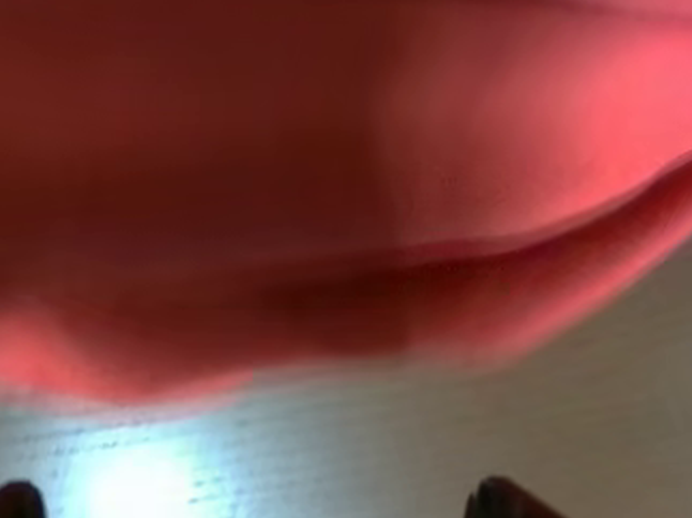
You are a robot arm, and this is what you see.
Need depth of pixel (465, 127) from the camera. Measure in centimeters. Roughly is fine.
Roughly 16 cm
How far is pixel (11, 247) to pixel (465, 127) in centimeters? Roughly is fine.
Roughly 10 cm
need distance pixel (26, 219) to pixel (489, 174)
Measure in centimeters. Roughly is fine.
Roughly 10 cm
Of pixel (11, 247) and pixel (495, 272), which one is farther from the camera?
Pixel (495, 272)
